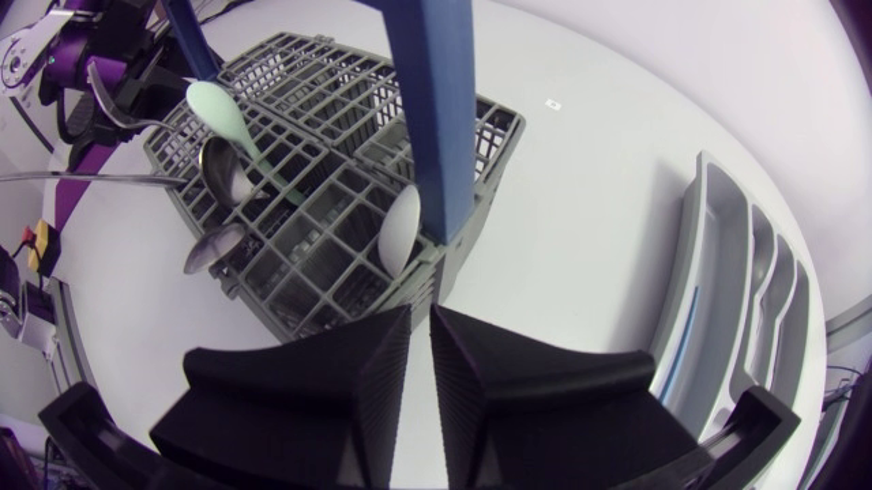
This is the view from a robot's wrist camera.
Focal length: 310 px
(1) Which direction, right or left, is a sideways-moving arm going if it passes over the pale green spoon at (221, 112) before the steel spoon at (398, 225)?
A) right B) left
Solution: A) right
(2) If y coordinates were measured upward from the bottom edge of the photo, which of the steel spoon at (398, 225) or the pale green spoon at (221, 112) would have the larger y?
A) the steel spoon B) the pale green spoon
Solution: B) the pale green spoon
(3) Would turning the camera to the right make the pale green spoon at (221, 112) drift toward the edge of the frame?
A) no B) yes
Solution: B) yes
